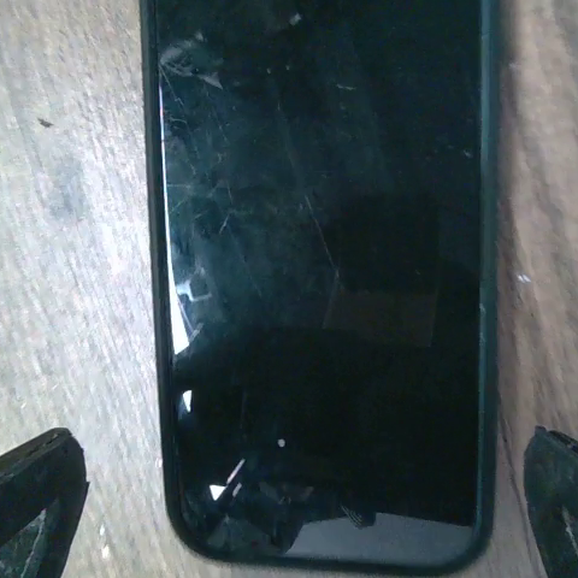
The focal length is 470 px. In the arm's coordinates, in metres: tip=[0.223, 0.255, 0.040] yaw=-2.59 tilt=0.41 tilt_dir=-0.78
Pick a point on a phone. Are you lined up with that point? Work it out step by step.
Phone: pixel (322, 129)
Spot straight below the gripper: (312, 430)
Error right in the image ≈ 0.002 m
Error up in the image ≈ 0.069 m
Image right, in the arm's axes = (cos(yaw), sin(yaw)) = (cos(-2.59), sin(-2.59)) = (-0.852, -0.524)
Image up, in the arm's axes = (-sin(yaw), cos(yaw)) = (0.524, -0.852)
Move = error right × image right + error up × image up = 0.002 × (-0.852, -0.524) + 0.069 × (0.524, -0.852) = (0.034, -0.060) m
Goal = tip + move = (0.223, 0.255) + (0.034, -0.060) = (0.257, 0.195) m
Distance to move = √(0.034² + (-0.060)²) = 0.069 m
Lined up (within 0.02 m)? 0.069 ≥ 0.02, so no
